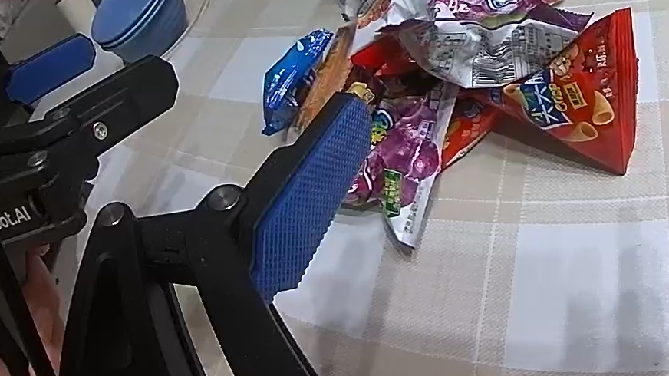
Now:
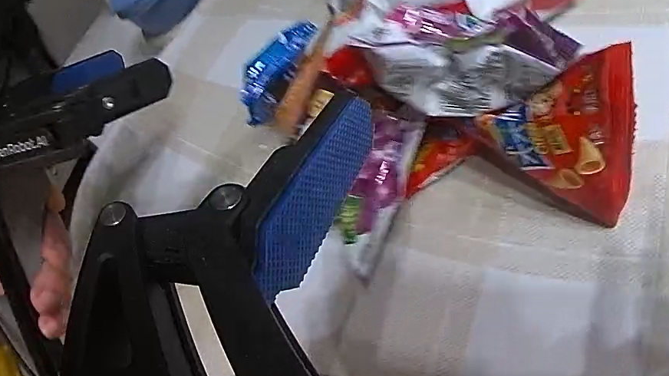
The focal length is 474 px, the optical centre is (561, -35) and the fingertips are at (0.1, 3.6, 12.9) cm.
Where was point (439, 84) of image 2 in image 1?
[473, 58]
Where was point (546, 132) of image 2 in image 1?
[566, 90]
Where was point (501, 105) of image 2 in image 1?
[524, 74]
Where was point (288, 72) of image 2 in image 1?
[307, 76]
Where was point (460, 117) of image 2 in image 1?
[489, 88]
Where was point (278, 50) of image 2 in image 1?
[295, 56]
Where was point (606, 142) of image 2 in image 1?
[615, 95]
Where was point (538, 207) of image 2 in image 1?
[553, 167]
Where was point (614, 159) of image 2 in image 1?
[622, 111]
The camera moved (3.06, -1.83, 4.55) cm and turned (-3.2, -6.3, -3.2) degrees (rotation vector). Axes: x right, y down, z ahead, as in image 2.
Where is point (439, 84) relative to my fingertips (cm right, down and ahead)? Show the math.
Same point in image 1: (473, 58)
Lens distortion: small
Without the rotation = (473, 58) rotated by (3.2, 6.3, 3.2) degrees = (522, 26)
Shift in x = 522 - 439 = 83 px
Pixels from centre = 522 - 561 = -39 px
Depth = (focal length × move right - pixels from centre × move ahead) / shift = (474 × 3.06 - (-39) × 4.55) / 83 = (1450.44 - (-177.45)) / 83 = 1627.89 / 83 = 19.6 cm
Right of the camera ≈ -5.3 cm
Down from the camera ≈ 5.1 cm
From the fingertips = (right, down, depth) - fingertips = (-5.3, 5.1, 19.6) - (0.1, 3.6, 12.9) = (-5.4, 1.5, 6.7) cm
Between the fingers? no
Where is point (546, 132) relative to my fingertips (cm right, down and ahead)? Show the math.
Same point in image 1: (566, 90)
Lens distortion: small
Without the rotation = (566, 90) rotated by (3.2, 6.3, 3.2) degrees = (612, 64)
Shift in y = 64 - 132 = -68 px
Pixels from centre = 64 - (-35) = 99 px
Depth = (focal length × move down - pixels from centre × move ahead) / shift = (474 × (-1.83) - 99 × 4.55) / (-68) = (-867.42 - 450.45) / (-68) = -1317.87 / (-68) = 19.4 cm
Right of the camera ≈ -0.7 cm
Down from the camera ≈ 7.1 cm
From the fingertips = (right, down, depth) - fingertips = (-0.7, 7.1, 19.4) - (0.1, 3.6, 12.9) = (-0.8, 3.5, 6.5) cm
Between the fingers? no
